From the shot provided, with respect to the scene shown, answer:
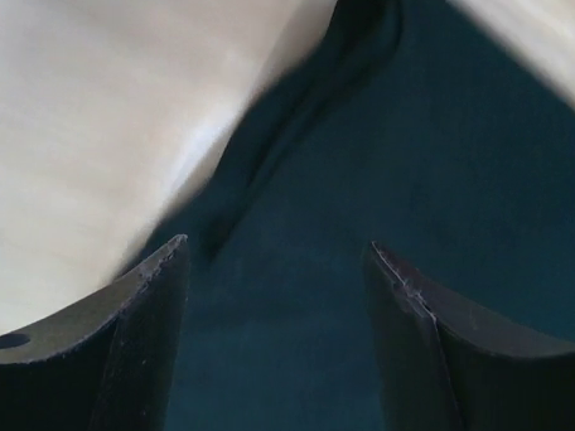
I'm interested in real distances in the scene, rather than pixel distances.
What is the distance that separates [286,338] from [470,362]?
196 millimetres

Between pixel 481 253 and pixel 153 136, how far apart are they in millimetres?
162

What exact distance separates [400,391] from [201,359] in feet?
0.554

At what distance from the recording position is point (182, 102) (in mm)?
194

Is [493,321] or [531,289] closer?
[493,321]

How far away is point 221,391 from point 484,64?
20.9 cm

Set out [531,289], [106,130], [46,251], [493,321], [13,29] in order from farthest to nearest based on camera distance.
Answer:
[531,289] > [46,251] > [106,130] > [13,29] > [493,321]

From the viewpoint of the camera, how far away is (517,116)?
216 mm

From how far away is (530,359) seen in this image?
2.17 inches

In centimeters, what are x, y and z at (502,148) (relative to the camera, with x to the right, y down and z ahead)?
(9.7, -3.1, 22.1)

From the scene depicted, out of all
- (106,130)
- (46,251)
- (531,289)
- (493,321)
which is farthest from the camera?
(531,289)

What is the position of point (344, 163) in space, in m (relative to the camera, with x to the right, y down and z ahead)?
(0.025, -0.023, 0.212)

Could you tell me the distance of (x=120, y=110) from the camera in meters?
0.193

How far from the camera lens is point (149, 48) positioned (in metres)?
0.182

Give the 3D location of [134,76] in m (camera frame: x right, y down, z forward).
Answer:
(-0.059, -0.053, 0.187)

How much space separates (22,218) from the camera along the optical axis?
21.1cm

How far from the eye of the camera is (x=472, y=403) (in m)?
0.069

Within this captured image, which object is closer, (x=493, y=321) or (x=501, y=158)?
(x=493, y=321)

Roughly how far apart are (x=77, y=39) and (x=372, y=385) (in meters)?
0.232

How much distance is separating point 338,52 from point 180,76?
2.45 inches

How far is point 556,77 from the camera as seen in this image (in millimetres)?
210

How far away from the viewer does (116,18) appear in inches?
6.91

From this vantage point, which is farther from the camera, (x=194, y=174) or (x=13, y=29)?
(x=194, y=174)
